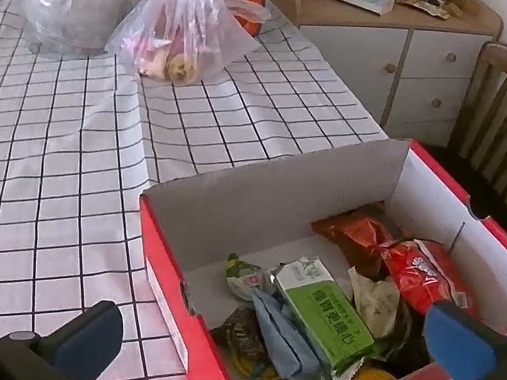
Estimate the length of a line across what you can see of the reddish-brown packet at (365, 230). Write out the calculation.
Physical size ≈ 5.9 cm
Opposite edges: (343, 254), (384, 211)
Apparent size = √((384 − 343)² + (254 − 211)²) = 59 px
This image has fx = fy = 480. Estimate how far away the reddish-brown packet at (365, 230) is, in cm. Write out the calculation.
Distance = focal length × physical size / apparent size = 480 × 5.9 / 59 = 48.0 cm
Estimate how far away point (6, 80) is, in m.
0.656
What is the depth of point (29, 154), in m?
0.533
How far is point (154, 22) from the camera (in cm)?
66.5
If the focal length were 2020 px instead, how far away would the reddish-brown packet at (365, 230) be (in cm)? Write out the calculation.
Distance = focal length × physical size / apparent size = 2020 × 5.9 / 59 = 202.0 cm
